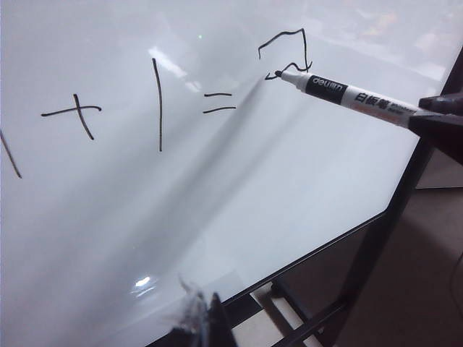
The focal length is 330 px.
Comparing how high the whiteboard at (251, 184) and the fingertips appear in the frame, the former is higher.
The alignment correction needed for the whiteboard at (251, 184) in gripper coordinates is 2 cm right and 9 cm down.
